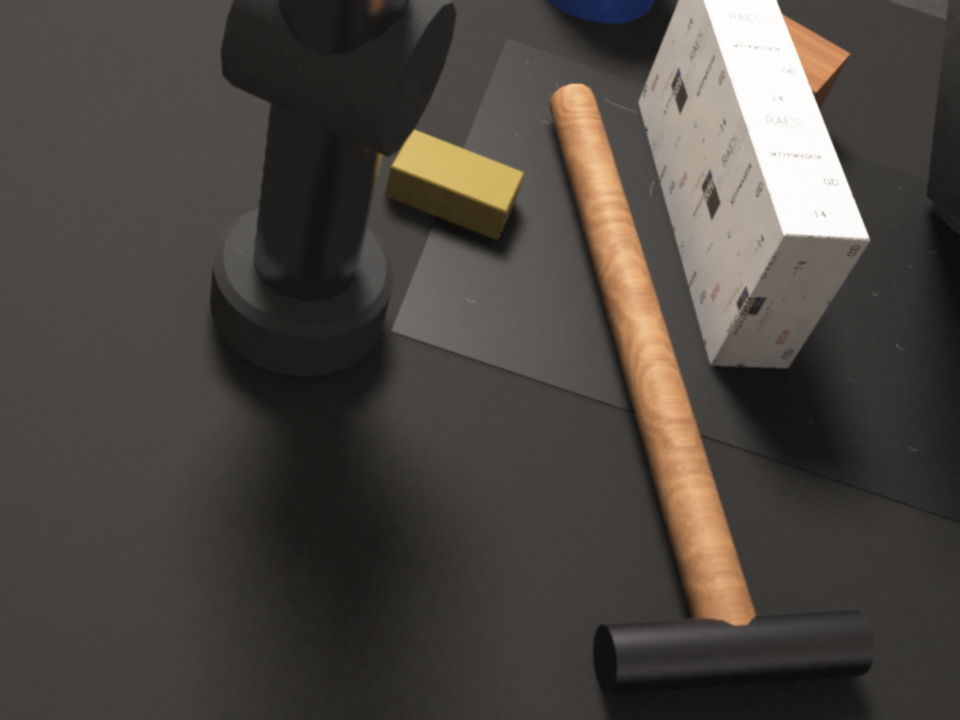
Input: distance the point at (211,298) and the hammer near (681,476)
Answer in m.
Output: 0.220m
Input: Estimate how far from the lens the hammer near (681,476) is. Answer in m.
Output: 0.562m
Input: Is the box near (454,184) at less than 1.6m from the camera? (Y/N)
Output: Y
